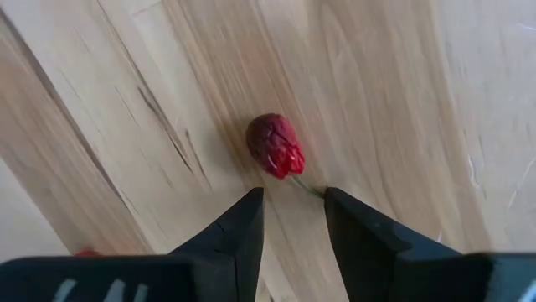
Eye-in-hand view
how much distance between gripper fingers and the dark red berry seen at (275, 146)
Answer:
0.03 m
